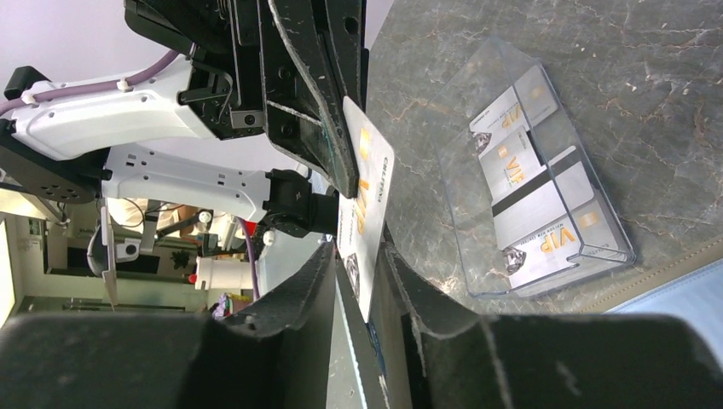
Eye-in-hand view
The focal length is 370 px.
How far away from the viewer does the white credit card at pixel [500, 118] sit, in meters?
0.359 m
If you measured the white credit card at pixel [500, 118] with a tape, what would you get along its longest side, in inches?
3.4 in
